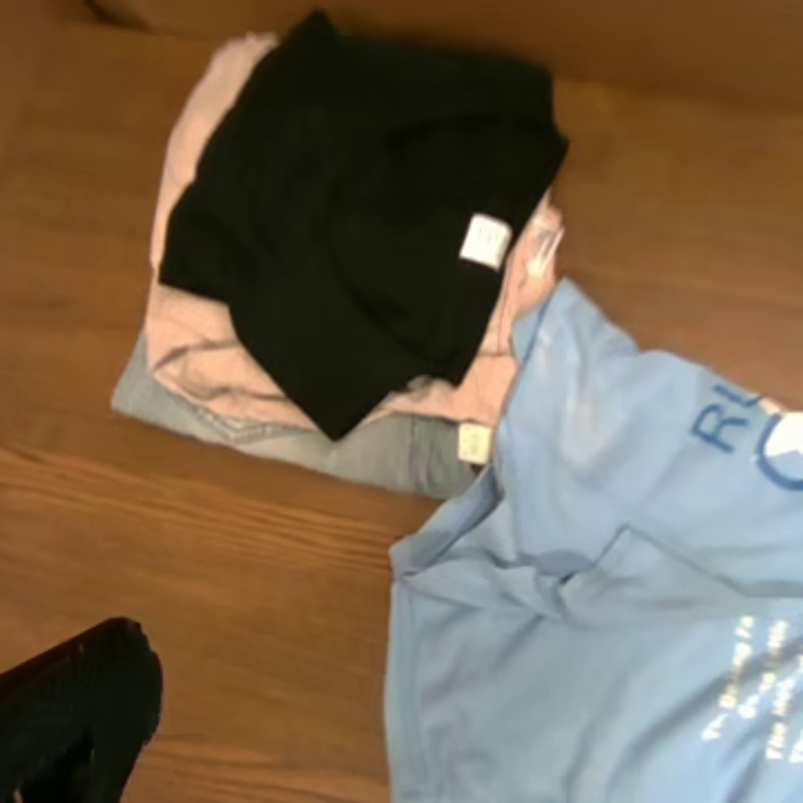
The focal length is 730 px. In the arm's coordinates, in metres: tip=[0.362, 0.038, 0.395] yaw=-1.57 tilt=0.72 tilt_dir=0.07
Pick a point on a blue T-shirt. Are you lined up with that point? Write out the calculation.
Blue T-shirt: pixel (690, 531)
Where the gripper would land if lowered straight down: (528, 610)
Gap right in the picture: about 0.109 m
Gap up in the picture: about 0.053 m
Picture right, in the arm's axes = (cos(yaw), sin(yaw)) = (cos(-1.57), sin(-1.57)) = (0.001, -1.000)
Picture up, in the arm's axes = (-sin(yaw), cos(yaw)) = (1.000, 0.001)
Move = gap right * picture right + gap up * picture up = 0.109 * (0.001, -1.000) + 0.053 * (1.000, 0.001) = (0.053, -0.109) m
Target = tip + move = (0.362, 0.038) + (0.053, -0.109) = (0.415, -0.071) m
Length of the move = sqrt(0.053^2 + (-0.109)^2) = 0.121 m
Lined up (within 0.02 m)? 0.121 >= 0.02, so no
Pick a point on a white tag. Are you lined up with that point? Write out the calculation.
White tag: pixel (487, 235)
Where the gripper would land if lowered straight down: (528, 610)
Gap right in the picture: about -0.025 m
Gap up in the picture: about 0.223 m
Picture right, in the arm's axes = (cos(yaw), sin(yaw)) = (cos(-1.57), sin(-1.57)) = (0.001, -1.000)
Picture up, in the arm's axes = (-sin(yaw), cos(yaw)) = (1.000, 0.001)
Move = gap right * picture right + gap up * picture up = -0.025 * (0.001, -1.000) + 0.223 * (1.000, 0.001) = (0.223, 0.025) m
Target = tip + move = (0.362, 0.038) + (0.223, 0.025) = (0.585, 0.063) m
Length of the move = sqrt(0.223^2 + 0.025^2) = 0.224 m
Lined up (within 0.02 m)? 0.224 >= 0.02, so no
